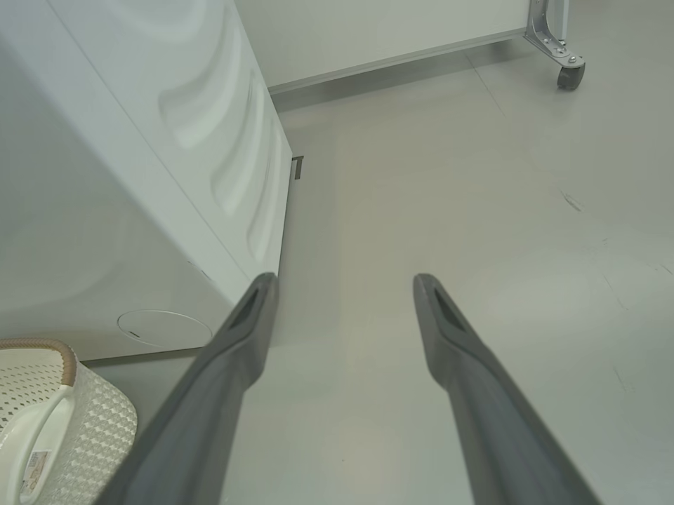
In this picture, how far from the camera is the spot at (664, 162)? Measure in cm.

56.5 cm

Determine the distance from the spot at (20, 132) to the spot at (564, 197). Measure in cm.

67.4 cm

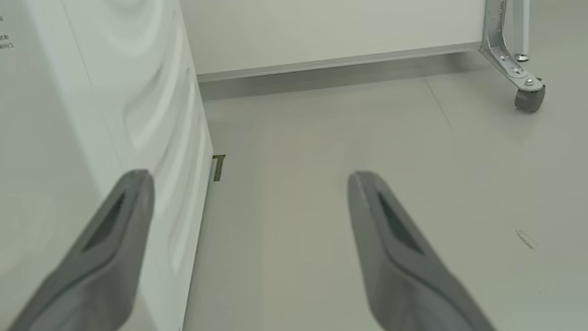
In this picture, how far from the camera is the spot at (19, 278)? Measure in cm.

48.6 cm

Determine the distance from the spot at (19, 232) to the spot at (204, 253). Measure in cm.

37.5 cm

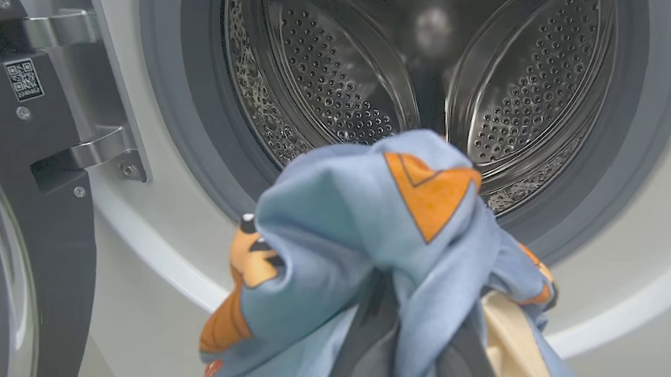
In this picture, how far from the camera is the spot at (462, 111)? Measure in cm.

59.0 cm

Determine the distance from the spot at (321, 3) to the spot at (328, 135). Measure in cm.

19.9 cm

